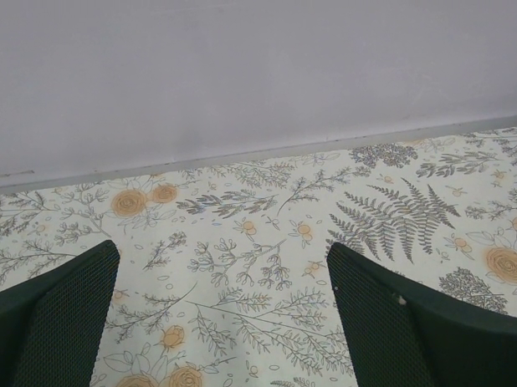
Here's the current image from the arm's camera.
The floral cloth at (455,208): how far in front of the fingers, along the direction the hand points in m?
0.161

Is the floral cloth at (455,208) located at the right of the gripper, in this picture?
yes

